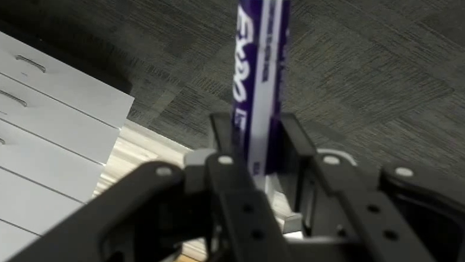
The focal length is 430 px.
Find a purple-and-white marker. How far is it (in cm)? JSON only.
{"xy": [260, 62], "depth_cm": 14.0}
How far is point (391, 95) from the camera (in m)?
1.299
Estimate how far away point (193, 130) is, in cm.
190.6
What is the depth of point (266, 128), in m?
0.150
